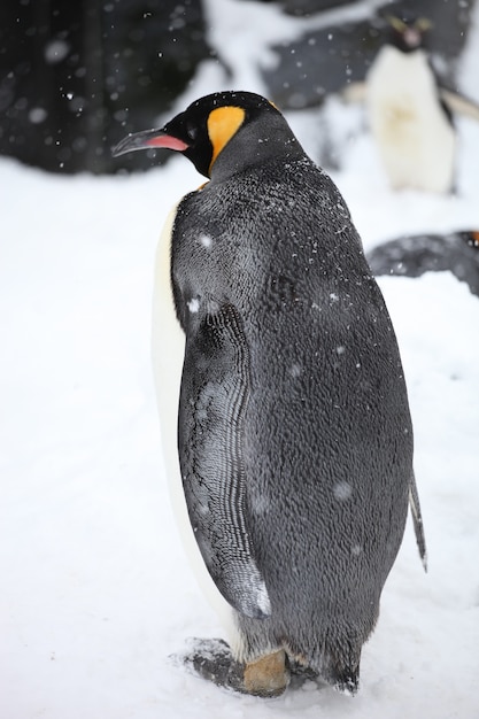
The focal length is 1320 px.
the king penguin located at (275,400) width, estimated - 0.32 meters
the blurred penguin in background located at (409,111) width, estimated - 0.23 meters
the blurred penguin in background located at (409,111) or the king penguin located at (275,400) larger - the king penguin
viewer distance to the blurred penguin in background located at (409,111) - 3.97 meters
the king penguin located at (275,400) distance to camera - 1.67 meters
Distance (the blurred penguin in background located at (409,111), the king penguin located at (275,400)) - 2.48 meters
